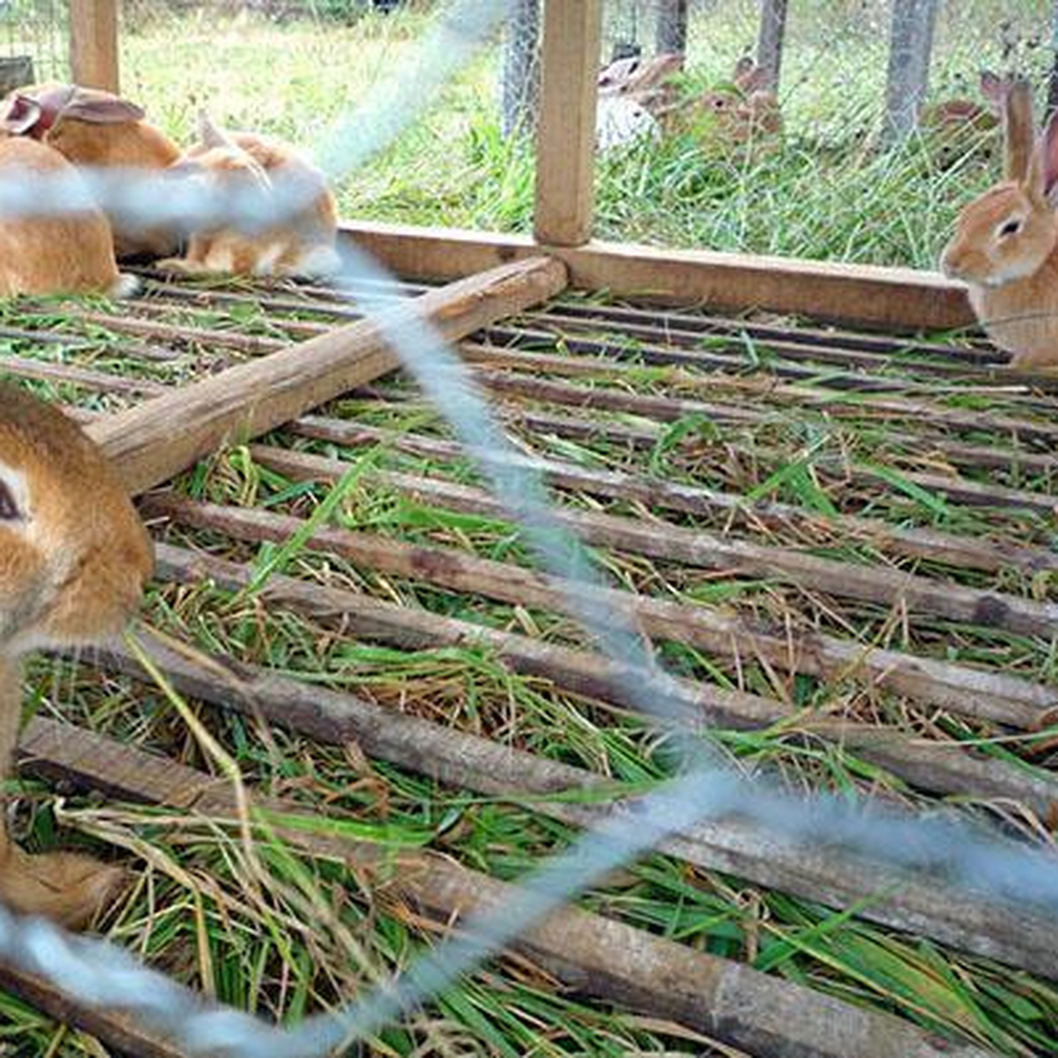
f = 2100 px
- the wooden beam at x=689, y=275 physical width: 0.05m
- more distant: the wooden post at x=304, y=375 or the wooden beam at x=689, y=275: The wooden beam
- the wooden post at x=304, y=375_width: 0.06m
